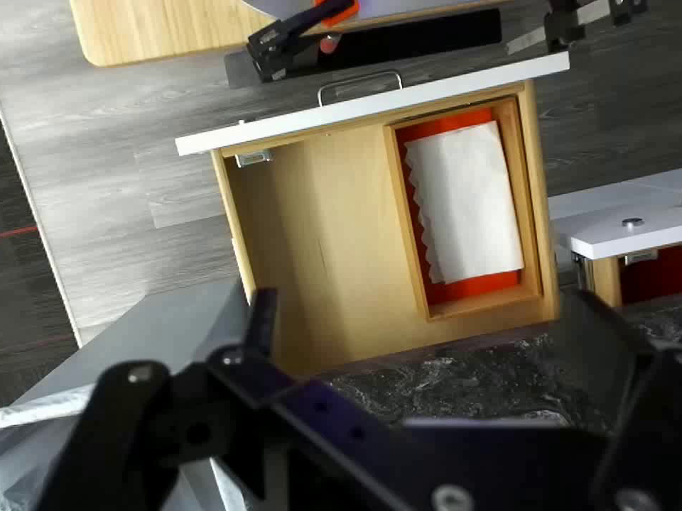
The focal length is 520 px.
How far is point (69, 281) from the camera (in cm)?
146.0
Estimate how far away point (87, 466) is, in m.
0.08
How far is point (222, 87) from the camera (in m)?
1.35
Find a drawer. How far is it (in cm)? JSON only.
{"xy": [316, 203], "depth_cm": 69.6}
